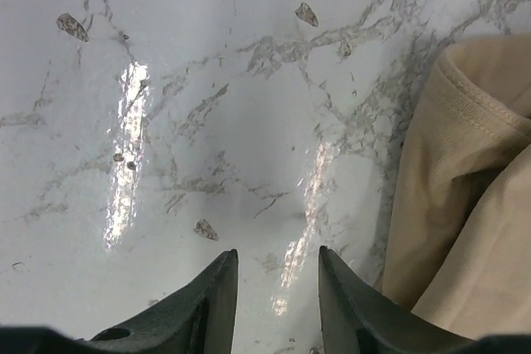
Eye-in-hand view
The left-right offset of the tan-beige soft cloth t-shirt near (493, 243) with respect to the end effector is 8.0 centimetres right.
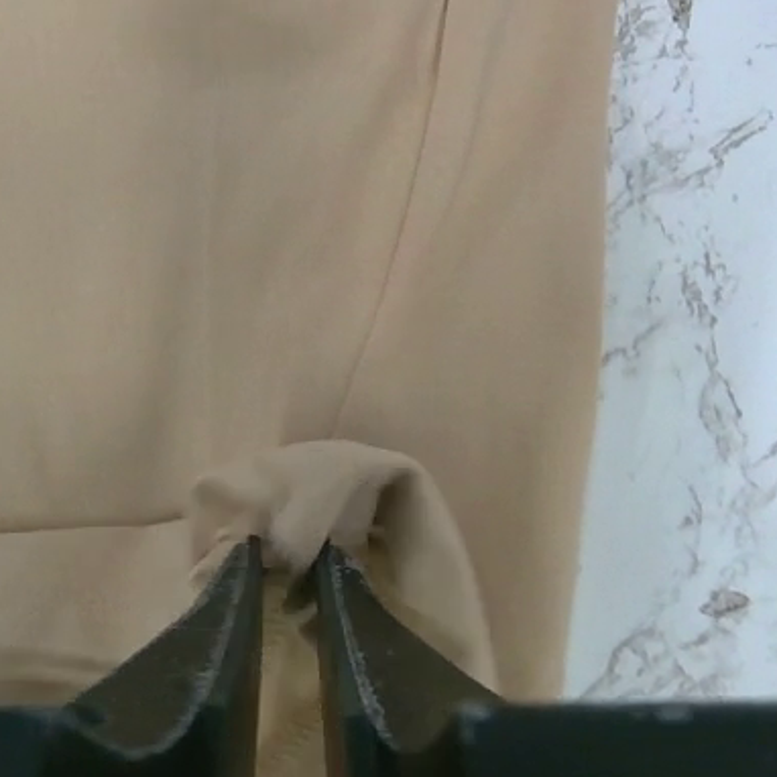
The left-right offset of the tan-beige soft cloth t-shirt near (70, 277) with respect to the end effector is 5.4 centimetres left.
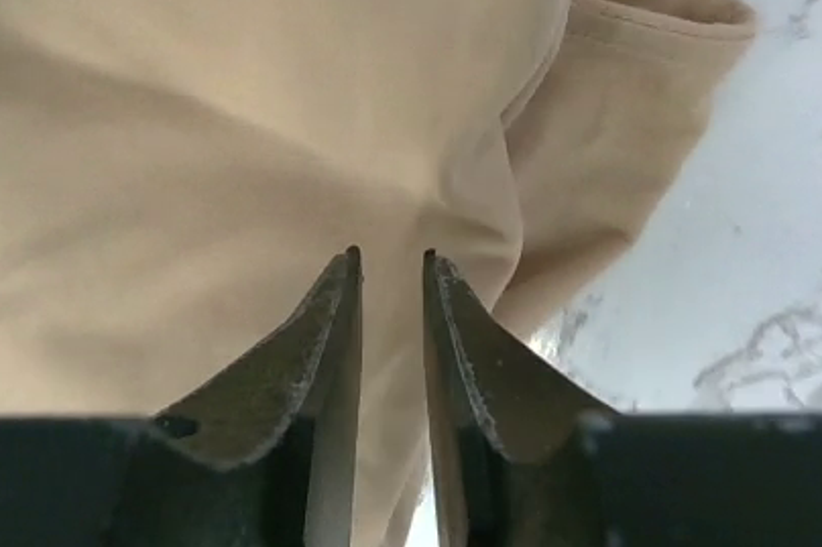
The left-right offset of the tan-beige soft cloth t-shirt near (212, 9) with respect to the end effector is 3.8 centimetres left.
